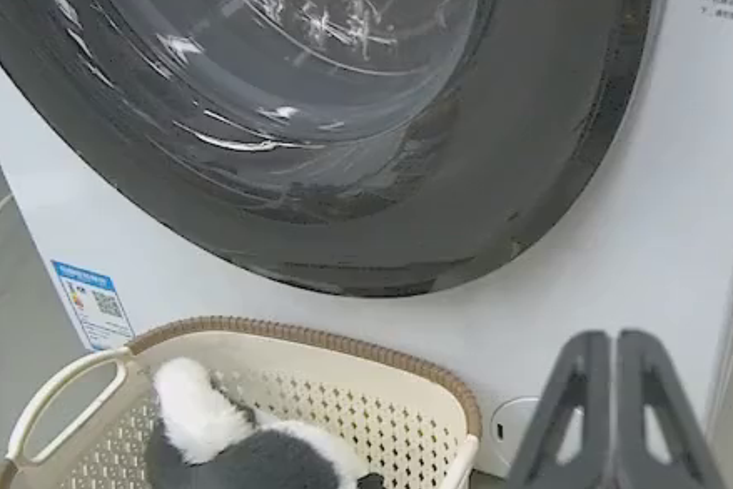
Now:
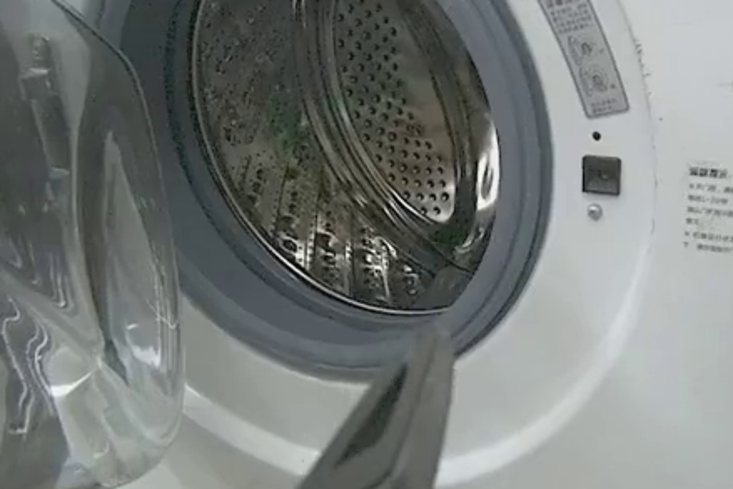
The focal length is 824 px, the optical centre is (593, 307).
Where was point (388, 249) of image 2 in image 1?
[371, 13]
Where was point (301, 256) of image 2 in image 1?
[273, 16]
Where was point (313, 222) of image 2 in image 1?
out of view
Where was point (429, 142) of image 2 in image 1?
out of view
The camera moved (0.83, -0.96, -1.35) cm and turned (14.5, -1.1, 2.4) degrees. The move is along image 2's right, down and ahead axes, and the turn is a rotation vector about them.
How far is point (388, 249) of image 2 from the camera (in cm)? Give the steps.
Match in image 1: (371, 13)
Lens distortion: small
With the camera's turn undone = (371, 13) rotated by (-14.5, 1.1, -2.4) degrees = (392, 242)
Disparity in y = 242 - 249 = -7 px, too small to triangulate
Estimated depth ≈ 88.9 cm
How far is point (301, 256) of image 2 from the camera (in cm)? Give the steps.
Match in image 1: (273, 16)
Lens distortion: small
With the camera's turn undone = (273, 16) rotated by (-14.5, 1.1, -2.4) degrees = (300, 249)
Disparity in y = 249 - 256 = -7 px, too small to triangulate
Estimated depth ≈ 69.8 cm
